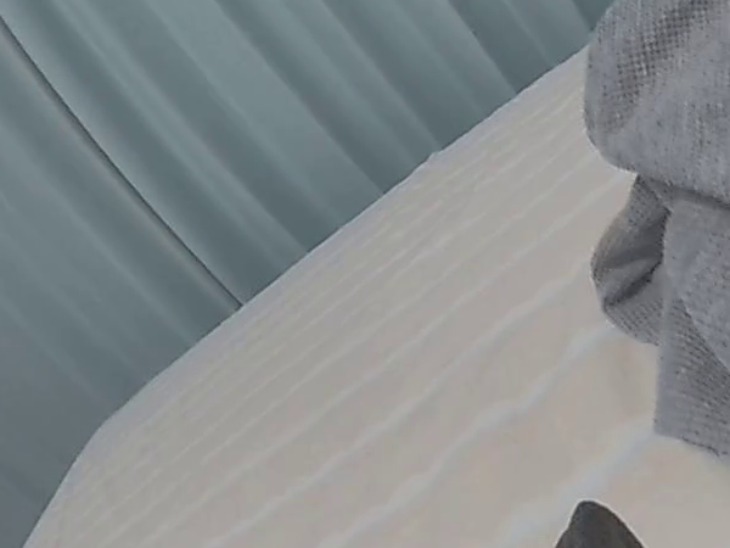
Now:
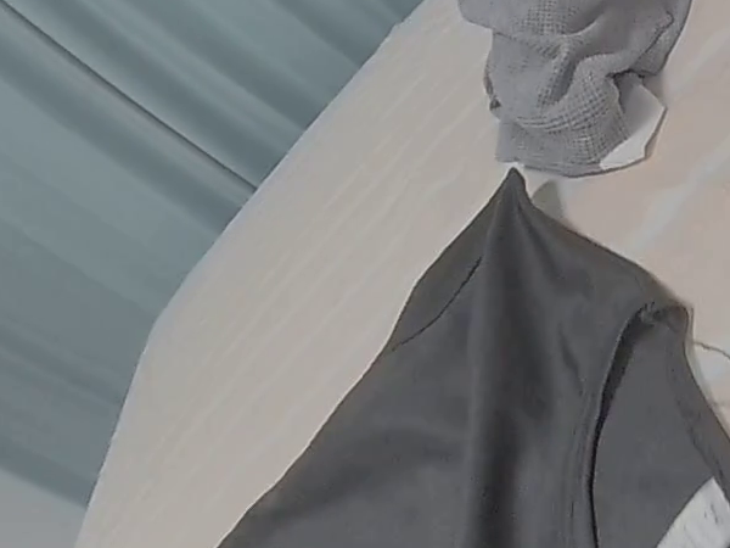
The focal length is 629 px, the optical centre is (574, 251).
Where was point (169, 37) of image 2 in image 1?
[182, 117]
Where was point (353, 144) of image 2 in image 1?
[364, 291]
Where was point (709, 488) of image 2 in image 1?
out of view
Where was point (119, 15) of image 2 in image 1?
[134, 81]
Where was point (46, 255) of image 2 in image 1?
[2, 320]
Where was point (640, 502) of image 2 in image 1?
out of view
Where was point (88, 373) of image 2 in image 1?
[21, 457]
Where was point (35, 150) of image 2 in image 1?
[14, 204]
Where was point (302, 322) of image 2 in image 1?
out of view
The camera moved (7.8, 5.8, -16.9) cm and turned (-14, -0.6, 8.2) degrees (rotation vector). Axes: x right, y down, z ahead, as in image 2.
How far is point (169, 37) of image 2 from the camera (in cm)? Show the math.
Same point in image 1: (182, 117)
Lens distortion: too large to triangulate
Estimated depth ≈ 127.1 cm
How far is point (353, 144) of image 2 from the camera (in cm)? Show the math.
Same point in image 1: (364, 291)
Lens distortion: too large to triangulate
Estimated depth ≈ 77.9 cm
